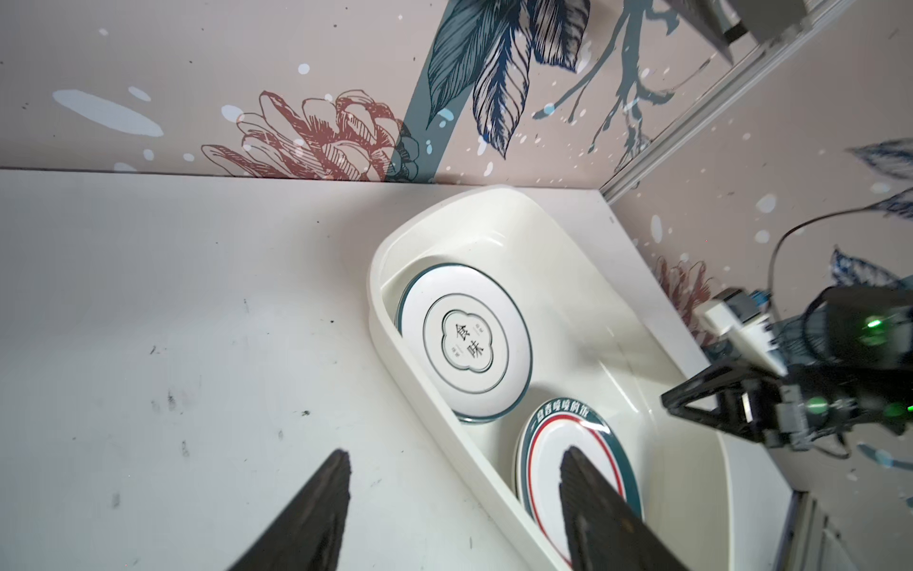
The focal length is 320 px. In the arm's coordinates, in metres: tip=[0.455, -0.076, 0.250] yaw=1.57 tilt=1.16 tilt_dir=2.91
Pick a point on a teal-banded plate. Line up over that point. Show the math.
Teal-banded plate: at (562, 425)
Where the gripper would land: (318, 509)
Error right in the picture: about 0.268 m
Error up in the picture: about 0.085 m
Picture right, in the arm's axes = (cos(yaw), sin(yaw)) = (cos(1.57), sin(1.57)) = (0.001, 1.000)
Picture up, in the arm's axes = (-sin(yaw), cos(yaw)) = (-1.000, 0.001)
Move = error right * picture right + error up * picture up = 0.268 * (0.001, 1.000) + 0.085 * (-1.000, 0.001) = (-0.085, 0.268) m
Target = tip + move = (0.455, -0.076) + (-0.085, 0.268) = (0.370, 0.192) m
Length of the move = sqrt((-0.085)^2 + 0.268^2) = 0.281 m
Lined up before moving (within 0.02 m)? 0.281 >= 0.02, so no
